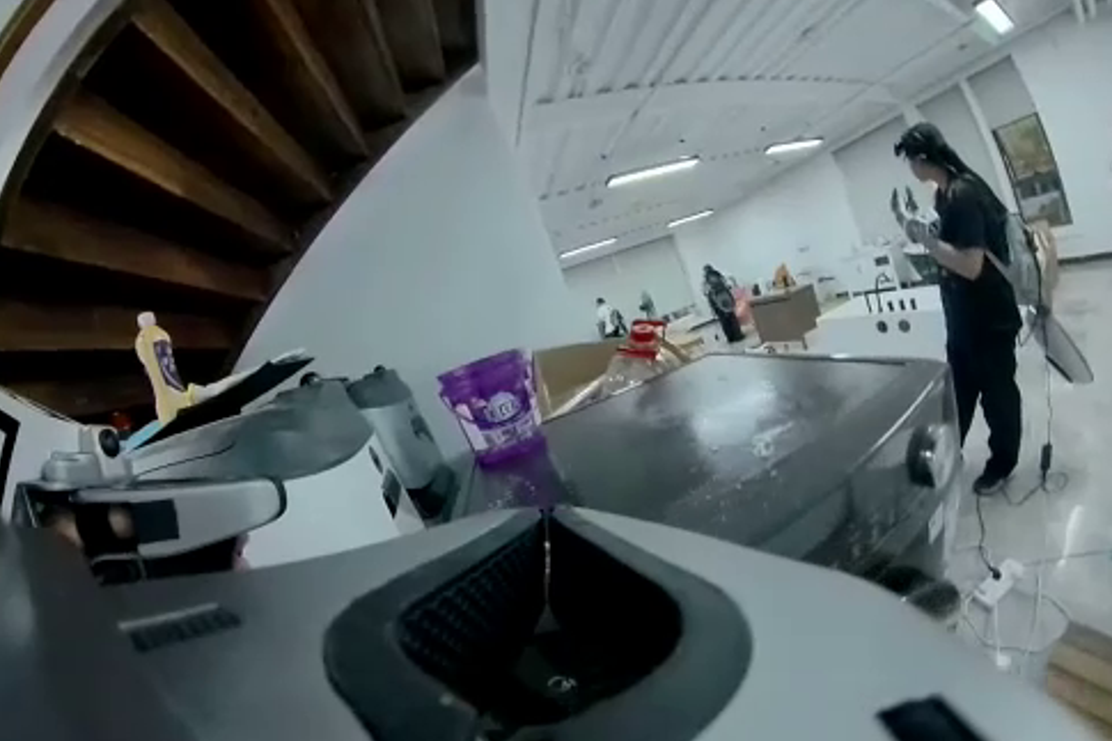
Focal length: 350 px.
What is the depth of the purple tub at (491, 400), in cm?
59.1
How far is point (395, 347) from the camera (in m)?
1.51
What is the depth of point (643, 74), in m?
2.22
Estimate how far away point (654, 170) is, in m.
3.46
